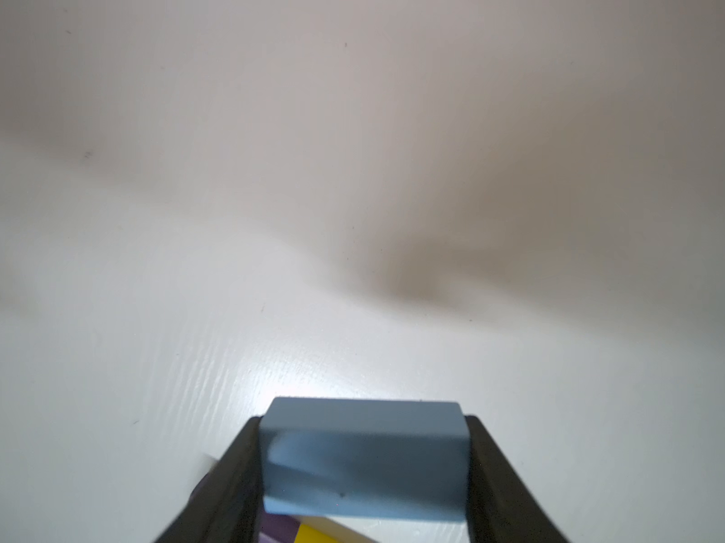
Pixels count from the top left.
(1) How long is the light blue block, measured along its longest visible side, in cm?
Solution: Roughly 5.6 centimeters.
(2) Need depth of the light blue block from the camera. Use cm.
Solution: Approximately 8.2 centimeters.
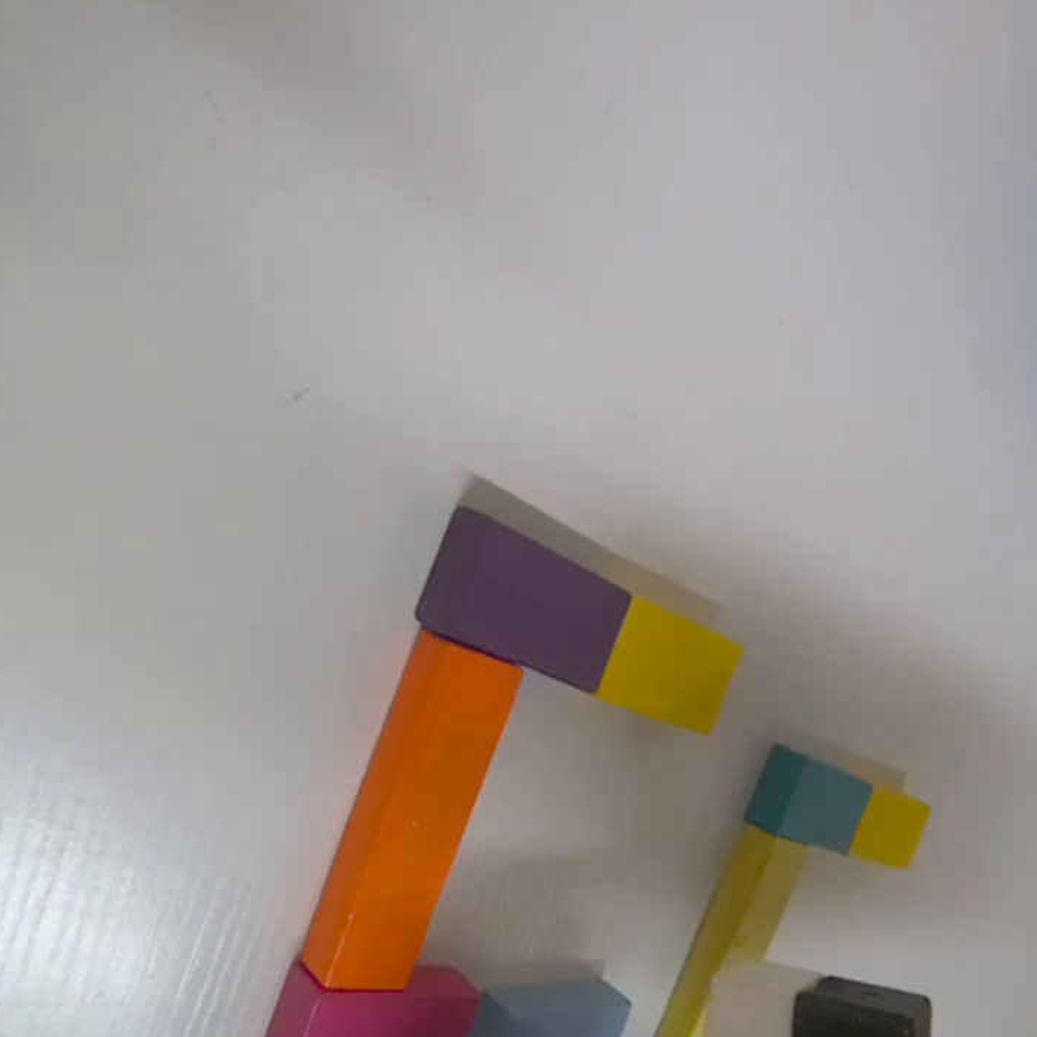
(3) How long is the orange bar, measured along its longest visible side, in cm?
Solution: Roughly 8.8 centimeters.
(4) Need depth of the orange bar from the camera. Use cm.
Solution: Approximately 25.0 centimeters.
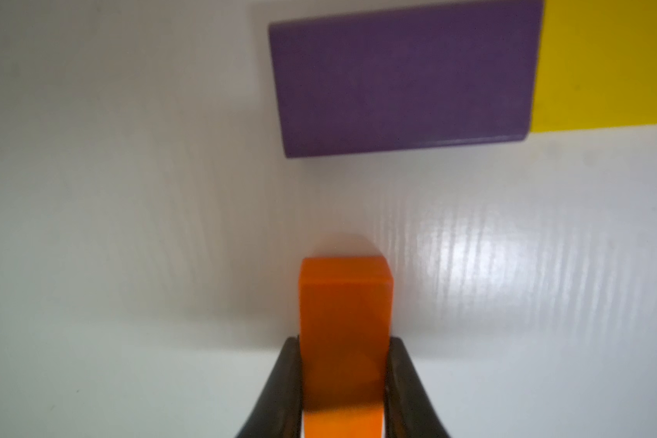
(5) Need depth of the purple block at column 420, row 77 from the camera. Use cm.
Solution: Approximately 5.9 centimeters.
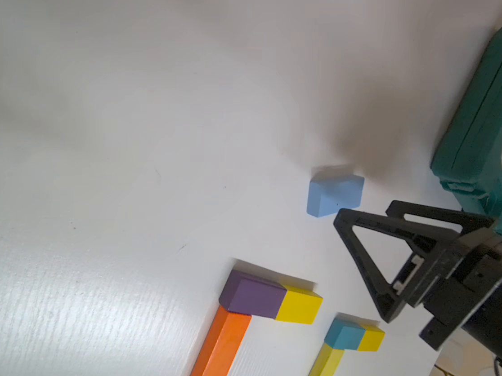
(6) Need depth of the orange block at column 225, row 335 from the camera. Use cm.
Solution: Approximately 25.2 centimeters.
